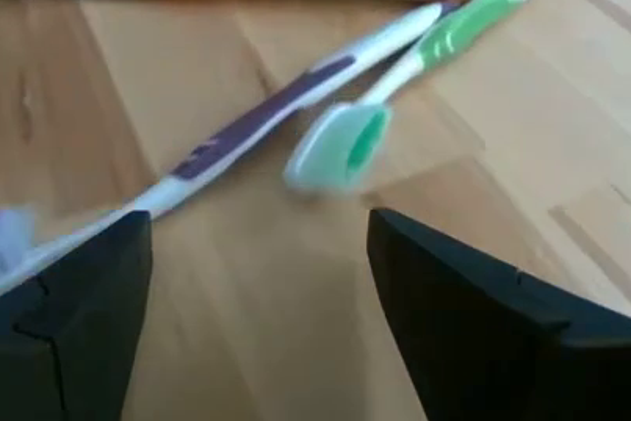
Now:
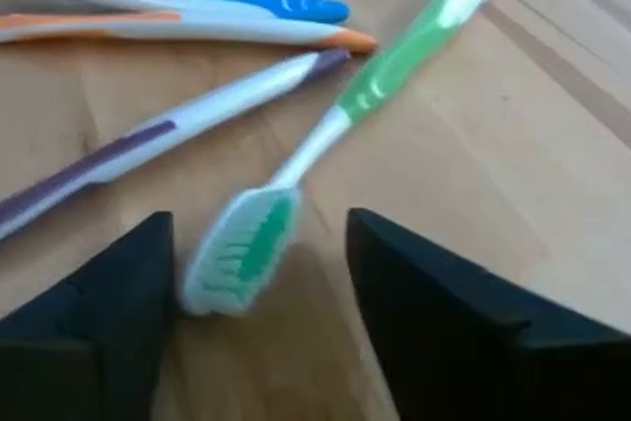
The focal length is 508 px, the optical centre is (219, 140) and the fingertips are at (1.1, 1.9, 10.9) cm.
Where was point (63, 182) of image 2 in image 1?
[277, 108]
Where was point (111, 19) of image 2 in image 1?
out of view
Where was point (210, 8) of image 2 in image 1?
out of view
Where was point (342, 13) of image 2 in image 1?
out of view
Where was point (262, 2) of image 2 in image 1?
out of view
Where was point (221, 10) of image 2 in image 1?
out of view
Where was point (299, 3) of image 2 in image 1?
out of view
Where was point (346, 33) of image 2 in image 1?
out of view
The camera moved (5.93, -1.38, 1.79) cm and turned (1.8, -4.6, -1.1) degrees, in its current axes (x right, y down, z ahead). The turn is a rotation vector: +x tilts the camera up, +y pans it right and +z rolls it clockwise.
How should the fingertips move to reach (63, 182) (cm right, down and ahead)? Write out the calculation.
Match in image 1: (277, 108)
Lens distortion: small
Corrected for the turn = (277, 108) rotated by (-1.8, 4.6, 1.1) degrees = (319, 125)
Disparity in x = 319 - 63 = 256 px
Pixels from centre = 319 - 219 = 100 px
Depth = (focal length * move right - pixels from centre * move ahead) / disparity = (508 * 5.93 - 100 * 1.79) / 256 = (3012.44 - 179) / 256 = 2833.44 / 256 = 11.1 cm
Right of the camera = (x - centre x) * depth / focal length = (63 - 219) * 11.1 / 508 = -3.4 cm
Down from the camera = (y - centre y) * depth / focal length = (182 - 140) * 11.1 / 508 = 0.9 cm
Offset = (right, down, depth) - fingertips = (-3.4, 0.9, 11.1) - (1.1, 1.9, 10.9) = (-4.5, -1.0, 0.2) cm
Between the fingers? maybe
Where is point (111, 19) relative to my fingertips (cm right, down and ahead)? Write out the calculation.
Match in image 1: out of view, so can't triangulate
Estimated depth: about 14.8 cm
Right of the camera = (x - centre x) * depth / focal length = (111 - 219) * 14.8 / 508 = -3.1 cm
Down from the camera = (y - centre y) * depth / focal length = (19 - 140) * 14.8 / 508 = -3.5 cm
Offset = (right, down, depth) - fingertips = (-3.1, -3.5, 14.8) - (1.1, 1.9, 10.9) = (-4.2, -5.4, 3.9) cm
Between the fingers? no
